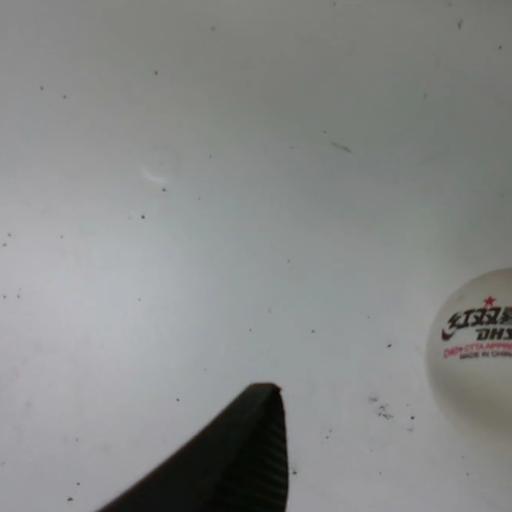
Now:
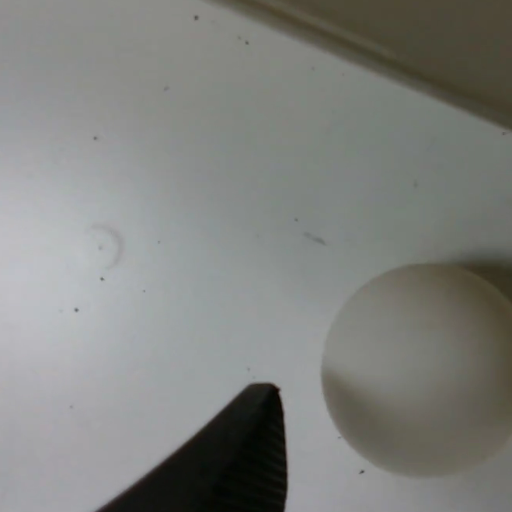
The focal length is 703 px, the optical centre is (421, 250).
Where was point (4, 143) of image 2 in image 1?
[79, 80]
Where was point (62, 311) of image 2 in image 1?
[130, 218]
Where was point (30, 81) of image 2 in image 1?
[99, 29]
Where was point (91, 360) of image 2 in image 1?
[155, 258]
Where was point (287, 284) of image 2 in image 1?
[317, 186]
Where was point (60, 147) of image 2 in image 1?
[124, 81]
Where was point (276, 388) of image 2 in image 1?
on the gripper
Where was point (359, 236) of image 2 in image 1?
[377, 142]
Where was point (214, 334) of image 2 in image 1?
[256, 232]
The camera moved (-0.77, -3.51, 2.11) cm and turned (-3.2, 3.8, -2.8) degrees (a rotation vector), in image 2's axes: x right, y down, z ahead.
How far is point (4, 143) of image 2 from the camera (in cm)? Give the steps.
Match in image 1: (79, 80)
Lens distortion: small
Corrected for the turn = (79, 80) rotated by (3.2, -3.8, 2.8) degrees = (23, 12)
Disparity in y = 12 − 143 = -131 px
Pixels from centre = 12 − 250 = -238 px
Depth = (focal length × move down − pixels from centre × move ahead) / disparity = (703 × (-3.51) − (-238) × 2.11) / (-131) = (-2467.53 − (-502.18)) / (-131) = -1965.35 / (-131) = 15.0 cm
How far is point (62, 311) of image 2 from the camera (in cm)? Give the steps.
Match in image 1: (130, 218)
Lens distortion: small
Corrected for the turn = (130, 218) rotated by (3.2, -3.8, 2.8) degrees = (75, 161)
Disparity in y = 161 − 311 = -150 px
Pixels from centre = 161 − 250 = -89 px
Depth = (focal length × move down − pixels from centre × move ahead) / disparity = (703 × (-3.51) − (-89) × 2.11) / (-150) = (-2467.53 − (-187.79)) / (-150) = -2279.74 / (-150) = 15.2 cm
